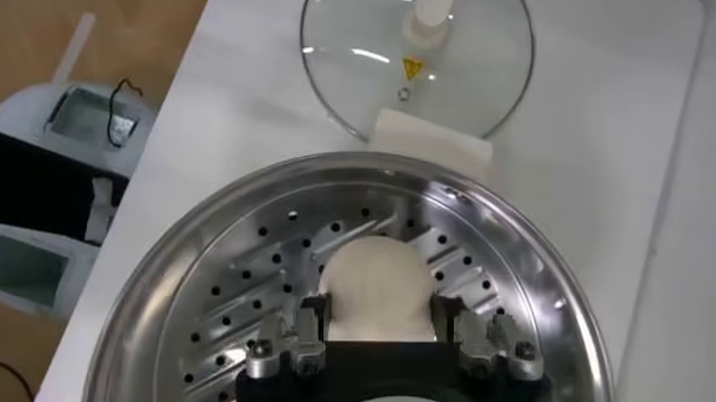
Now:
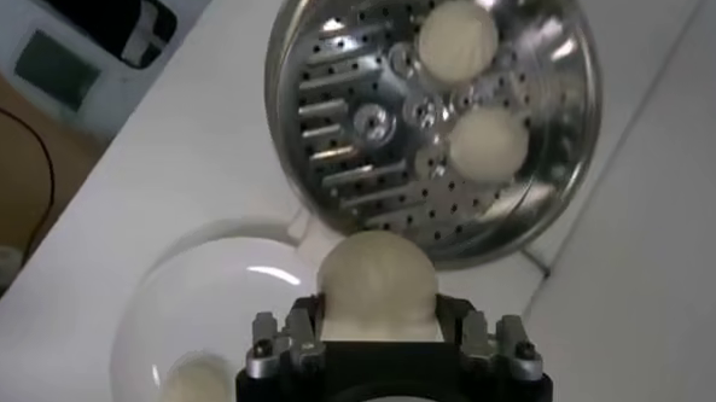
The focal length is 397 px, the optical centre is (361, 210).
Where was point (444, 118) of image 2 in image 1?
hidden
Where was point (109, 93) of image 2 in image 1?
[81, 277]
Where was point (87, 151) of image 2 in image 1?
hidden
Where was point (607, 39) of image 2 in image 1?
[591, 132]
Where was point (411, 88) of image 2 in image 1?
hidden
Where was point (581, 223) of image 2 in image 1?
[628, 375]
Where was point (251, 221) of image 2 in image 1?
out of view
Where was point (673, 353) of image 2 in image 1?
out of view
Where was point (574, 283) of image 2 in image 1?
out of view
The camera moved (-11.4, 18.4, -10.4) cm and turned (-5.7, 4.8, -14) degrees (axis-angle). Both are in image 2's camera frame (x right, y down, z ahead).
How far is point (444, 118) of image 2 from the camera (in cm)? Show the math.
Same point in image 1: hidden, so can't triangulate
Depth: about 40.1 cm
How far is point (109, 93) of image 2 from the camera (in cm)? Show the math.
Same point in image 1: (81, 277)
Lens distortion: small
Without the rotation = (81, 277) rotated by (5.7, -4.8, 14) degrees = (26, 162)
Disparity in x = 26 - 109 = -83 px
Pixels from centre = 26 - 361 = -335 px
Depth = (focal length * move right - pixels from centre * move ahead) / disparity = (397 * (-11.4) - (-335) * (-10.4)) / (-83) = (-4525.8 - 3484) / (-83) = -8009.8 / (-83) = 96.5 cm
